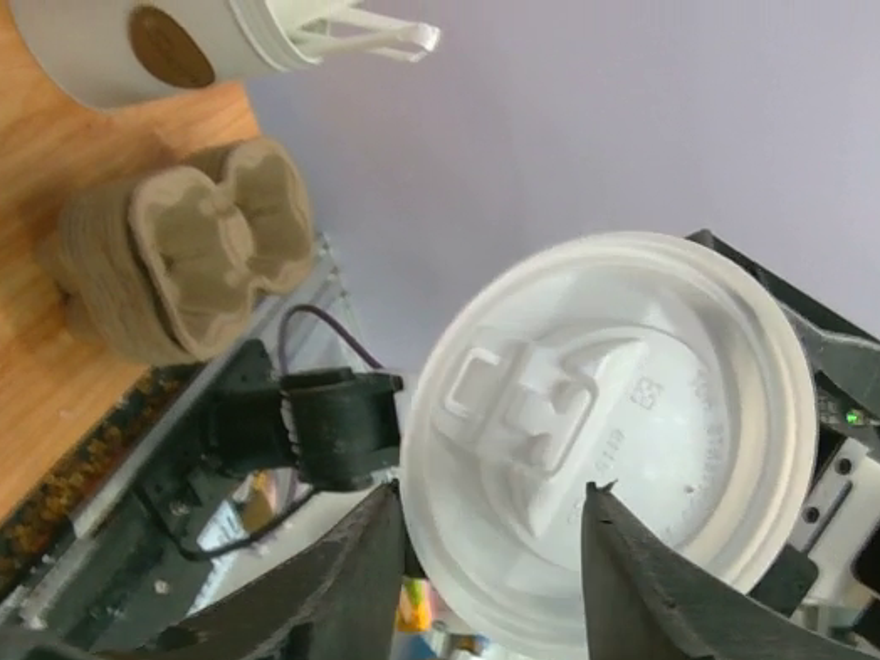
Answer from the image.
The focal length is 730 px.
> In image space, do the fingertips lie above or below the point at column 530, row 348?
Below
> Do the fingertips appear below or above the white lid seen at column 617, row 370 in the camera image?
Below
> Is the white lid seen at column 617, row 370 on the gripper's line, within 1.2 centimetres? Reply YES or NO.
NO
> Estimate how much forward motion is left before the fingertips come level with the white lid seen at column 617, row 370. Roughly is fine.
About 1 inch
